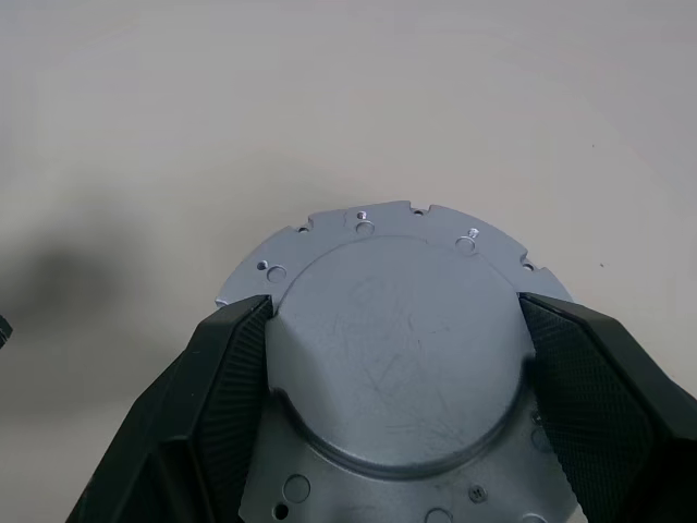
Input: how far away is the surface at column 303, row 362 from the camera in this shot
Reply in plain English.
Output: The surface at column 303, row 362 lies at roughly 8.8 centimetres from the camera.
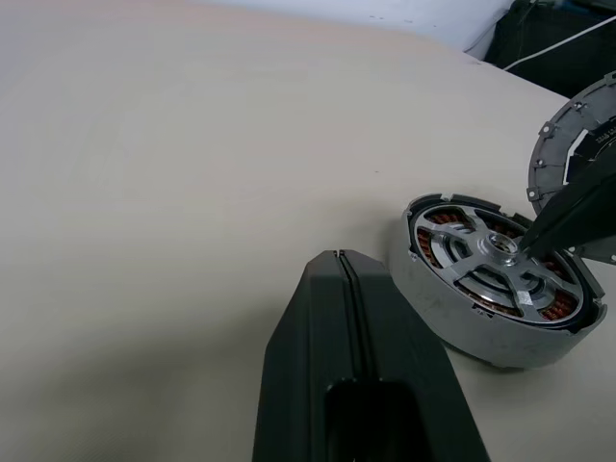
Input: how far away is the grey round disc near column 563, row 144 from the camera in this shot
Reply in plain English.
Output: The grey round disc near column 563, row 144 lies at roughly 16.4 centimetres from the camera.
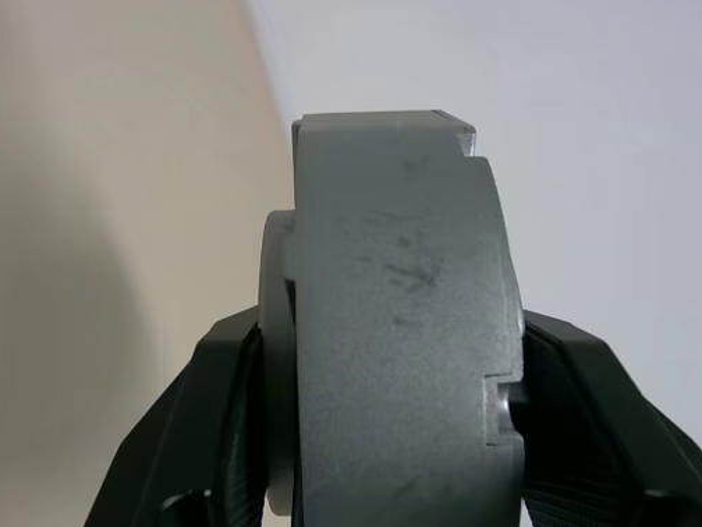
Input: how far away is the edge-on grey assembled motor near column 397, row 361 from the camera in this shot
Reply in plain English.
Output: The edge-on grey assembled motor near column 397, row 361 lies at roughly 6.8 centimetres from the camera.
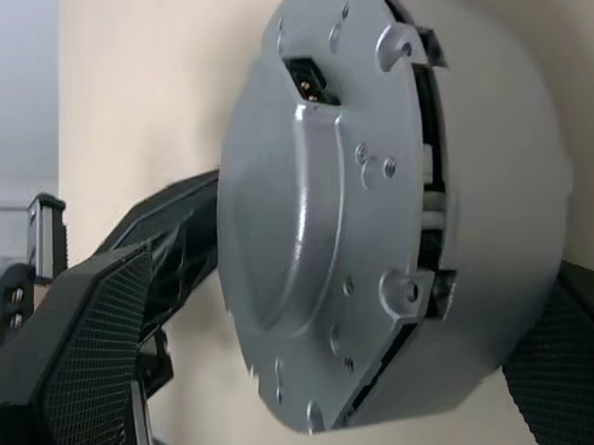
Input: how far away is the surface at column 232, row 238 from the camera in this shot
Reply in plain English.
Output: The surface at column 232, row 238 lies at roughly 11.2 centimetres from the camera.
